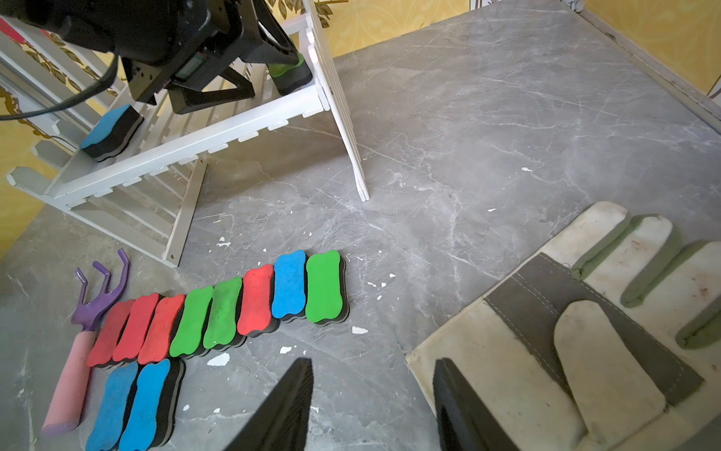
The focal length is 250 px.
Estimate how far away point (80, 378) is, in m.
0.284
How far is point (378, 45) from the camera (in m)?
0.535
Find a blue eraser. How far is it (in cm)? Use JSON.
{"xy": [289, 296], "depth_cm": 26.1}
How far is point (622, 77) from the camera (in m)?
0.338
